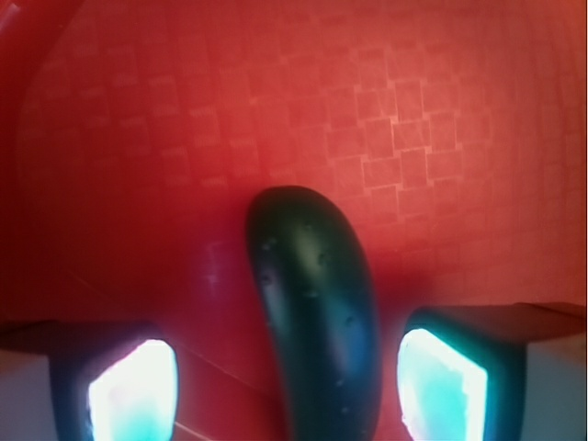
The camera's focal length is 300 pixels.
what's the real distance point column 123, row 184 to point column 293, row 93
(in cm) Straight line: 5.4 centimetres.
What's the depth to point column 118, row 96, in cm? Depth: 8.0 centimetres.
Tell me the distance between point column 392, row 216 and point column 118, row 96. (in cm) My estimate is 8.5 centimetres.
